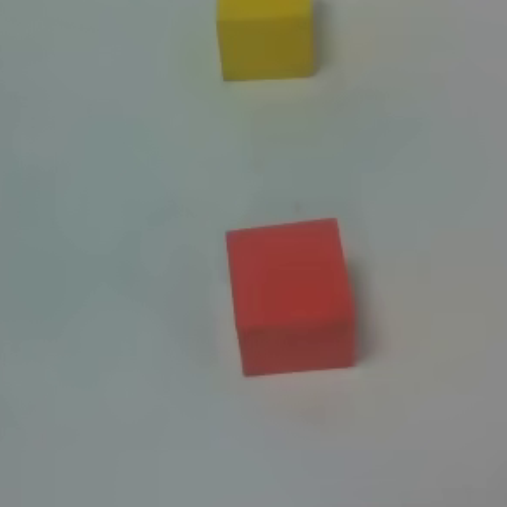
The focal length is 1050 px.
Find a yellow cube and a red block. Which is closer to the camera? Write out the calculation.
Yellow cube: at (265, 2), depth ≈ 44.8 cm
Red block: at (289, 277), depth ≈ 36.8 cm
Depths: 36.8 < 44.8
Answer: red block
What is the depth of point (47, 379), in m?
0.404
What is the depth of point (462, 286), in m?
0.402
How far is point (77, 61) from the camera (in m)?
0.507
